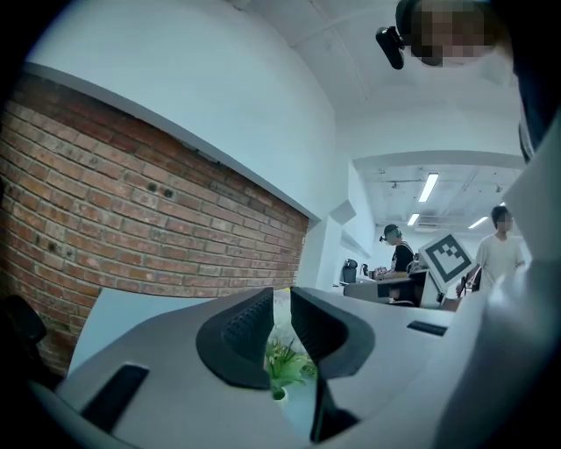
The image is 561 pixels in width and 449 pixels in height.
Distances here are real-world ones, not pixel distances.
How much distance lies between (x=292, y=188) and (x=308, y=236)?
540 mm

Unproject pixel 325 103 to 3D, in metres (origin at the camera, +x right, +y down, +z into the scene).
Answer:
(0.540, -1.475, 1.277)

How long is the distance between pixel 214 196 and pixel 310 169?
2.418 ft

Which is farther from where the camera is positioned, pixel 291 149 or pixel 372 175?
pixel 372 175

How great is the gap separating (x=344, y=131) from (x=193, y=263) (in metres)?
1.931

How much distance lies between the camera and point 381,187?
9.112ft

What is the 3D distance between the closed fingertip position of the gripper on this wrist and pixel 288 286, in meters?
1.068

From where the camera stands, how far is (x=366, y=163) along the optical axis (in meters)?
1.210

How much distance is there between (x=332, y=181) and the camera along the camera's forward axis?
118.7 centimetres

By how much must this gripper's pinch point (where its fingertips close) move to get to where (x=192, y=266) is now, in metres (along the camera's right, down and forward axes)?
(-0.421, 0.149, 0.416)

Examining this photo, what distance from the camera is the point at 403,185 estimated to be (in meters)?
2.421

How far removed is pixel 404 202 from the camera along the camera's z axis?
9.816ft

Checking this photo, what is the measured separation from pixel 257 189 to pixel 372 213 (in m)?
4.366

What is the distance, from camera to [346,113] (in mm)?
1399

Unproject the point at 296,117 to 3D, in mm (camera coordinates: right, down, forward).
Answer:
(109, -795, 842)

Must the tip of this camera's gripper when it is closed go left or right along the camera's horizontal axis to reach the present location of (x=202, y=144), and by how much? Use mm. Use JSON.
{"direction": "left", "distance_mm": 334}

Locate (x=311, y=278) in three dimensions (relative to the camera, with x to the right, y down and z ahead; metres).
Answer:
(0.249, 0.476, 1.057)

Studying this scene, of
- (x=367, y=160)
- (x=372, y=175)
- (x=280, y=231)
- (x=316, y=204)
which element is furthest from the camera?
(x=372, y=175)

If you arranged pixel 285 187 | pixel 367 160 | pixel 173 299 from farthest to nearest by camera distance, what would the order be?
pixel 367 160, pixel 285 187, pixel 173 299

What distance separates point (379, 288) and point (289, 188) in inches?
28.68

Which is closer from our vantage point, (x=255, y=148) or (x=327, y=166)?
(x=255, y=148)

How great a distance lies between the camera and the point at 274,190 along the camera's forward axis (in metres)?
0.769

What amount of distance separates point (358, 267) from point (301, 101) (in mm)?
3759

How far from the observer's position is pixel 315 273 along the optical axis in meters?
1.056

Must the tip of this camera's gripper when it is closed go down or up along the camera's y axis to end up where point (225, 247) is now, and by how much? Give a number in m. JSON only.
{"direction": "down", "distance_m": 0.080}

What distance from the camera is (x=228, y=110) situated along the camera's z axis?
0.470m

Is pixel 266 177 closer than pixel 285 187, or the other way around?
pixel 266 177
